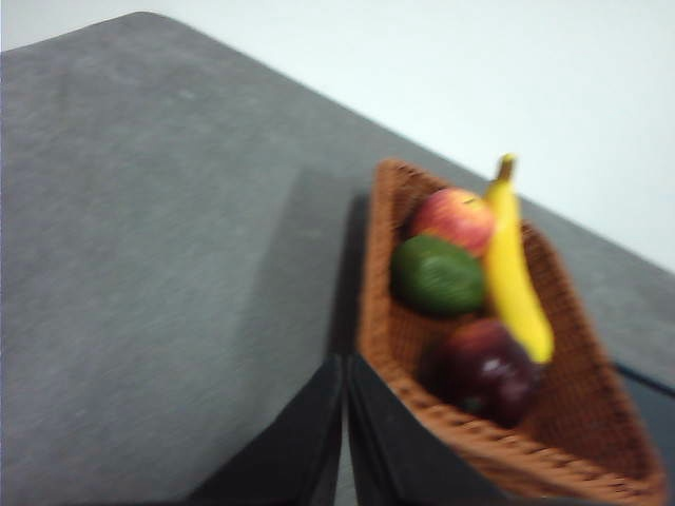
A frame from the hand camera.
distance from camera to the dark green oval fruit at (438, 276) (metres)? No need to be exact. about 0.34 metres
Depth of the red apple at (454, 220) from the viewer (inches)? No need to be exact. about 15 inches
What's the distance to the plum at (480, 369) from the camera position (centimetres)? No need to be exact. about 29 centimetres
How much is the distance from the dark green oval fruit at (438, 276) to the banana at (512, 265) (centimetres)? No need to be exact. about 10 centimetres
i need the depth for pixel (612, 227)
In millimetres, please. about 789 millimetres
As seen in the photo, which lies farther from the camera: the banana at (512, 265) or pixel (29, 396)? the banana at (512, 265)
